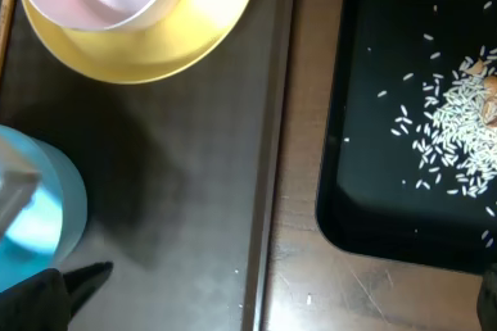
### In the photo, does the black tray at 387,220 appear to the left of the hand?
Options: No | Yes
No

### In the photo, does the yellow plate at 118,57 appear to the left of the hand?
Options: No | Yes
Yes

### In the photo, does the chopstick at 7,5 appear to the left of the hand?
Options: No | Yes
Yes

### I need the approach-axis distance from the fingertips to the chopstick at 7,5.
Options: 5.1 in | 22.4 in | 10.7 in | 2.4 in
10.7 in

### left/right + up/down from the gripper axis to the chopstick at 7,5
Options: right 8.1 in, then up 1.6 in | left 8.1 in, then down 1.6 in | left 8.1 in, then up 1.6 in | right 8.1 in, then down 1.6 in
left 8.1 in, then up 1.6 in

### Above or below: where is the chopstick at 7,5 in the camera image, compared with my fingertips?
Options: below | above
above

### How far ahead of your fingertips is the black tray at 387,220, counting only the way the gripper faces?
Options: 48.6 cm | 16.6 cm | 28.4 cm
16.6 cm

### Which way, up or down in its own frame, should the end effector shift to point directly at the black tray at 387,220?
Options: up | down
down

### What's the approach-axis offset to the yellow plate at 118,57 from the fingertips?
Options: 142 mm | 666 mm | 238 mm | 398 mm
238 mm

